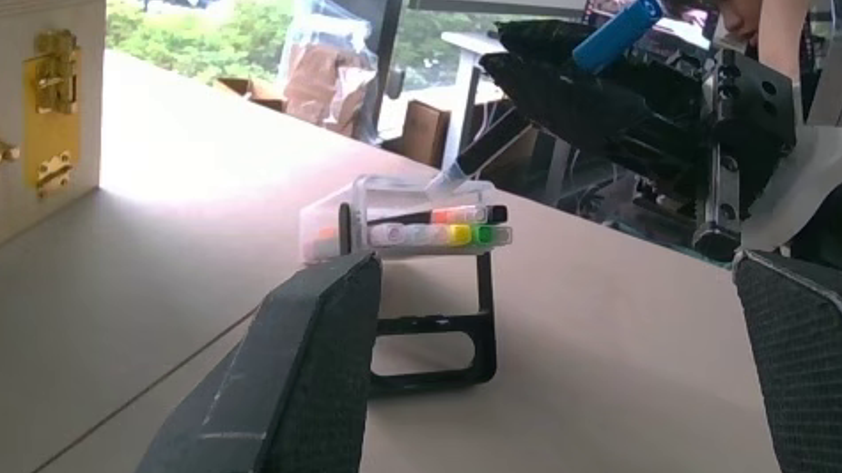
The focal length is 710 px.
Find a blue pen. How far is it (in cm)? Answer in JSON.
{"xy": [617, 36], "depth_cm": 22.7}
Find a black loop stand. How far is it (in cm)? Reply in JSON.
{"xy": [479, 325], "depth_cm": 37.6}
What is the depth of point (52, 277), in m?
0.361
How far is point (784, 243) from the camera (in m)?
0.244
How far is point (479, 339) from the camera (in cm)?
37.9
